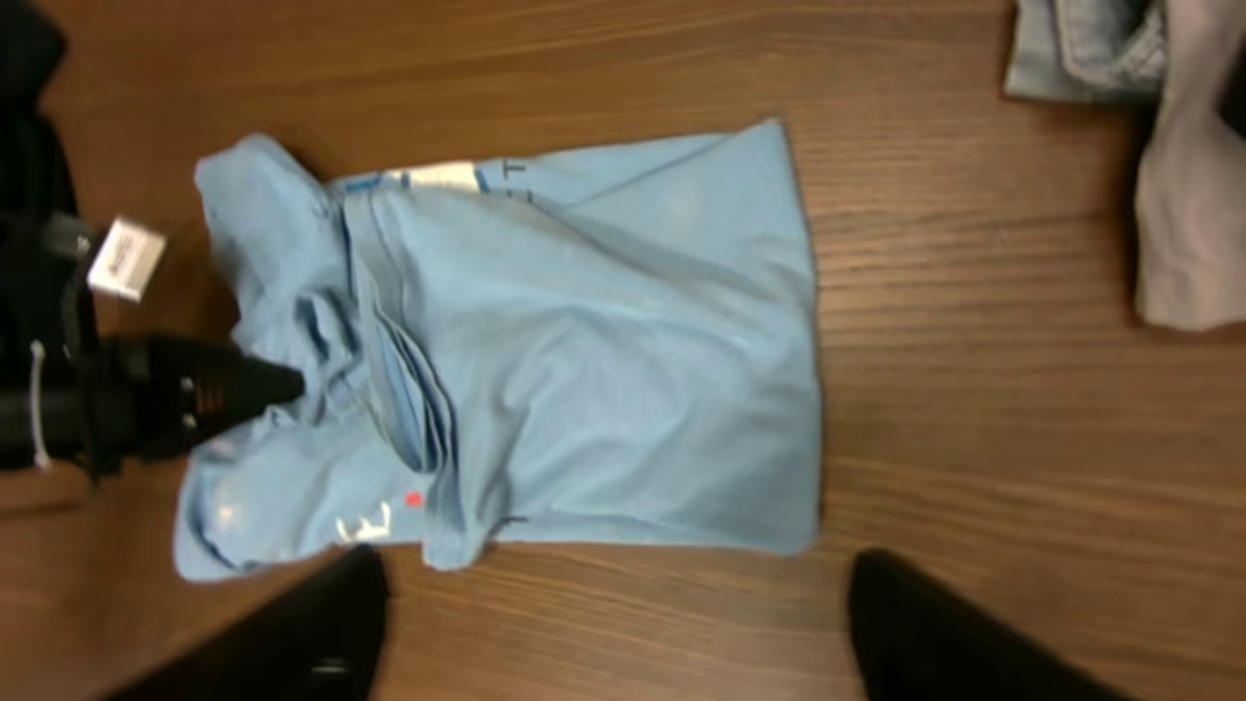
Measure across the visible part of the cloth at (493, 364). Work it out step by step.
True size ~ 21.7 cm
Opposite edges: (488, 163), (499, 540)
Size in the image = sqrt((499 - 488)**2 + (540 - 163)**2) = 377 px
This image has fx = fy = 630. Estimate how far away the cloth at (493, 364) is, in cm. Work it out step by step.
Distance = focal length * true size / size in the image = 630 * 21.7 / 377 = 36.3 cm
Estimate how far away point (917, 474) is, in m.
0.298
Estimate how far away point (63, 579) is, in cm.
47.6
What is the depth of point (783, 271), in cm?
31.5
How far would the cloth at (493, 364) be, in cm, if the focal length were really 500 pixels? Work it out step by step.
Distance = focal length * true size / size in the image = 500 * 21.7 / 377 = 28.8 cm
